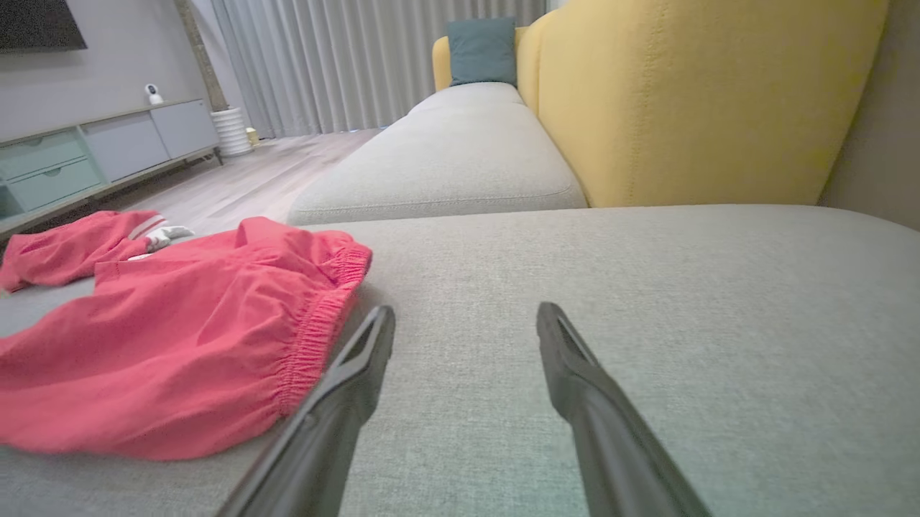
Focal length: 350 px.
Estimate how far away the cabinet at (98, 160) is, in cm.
177.3
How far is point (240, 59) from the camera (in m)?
3.327
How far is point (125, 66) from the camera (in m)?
2.308
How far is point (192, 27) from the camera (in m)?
2.705
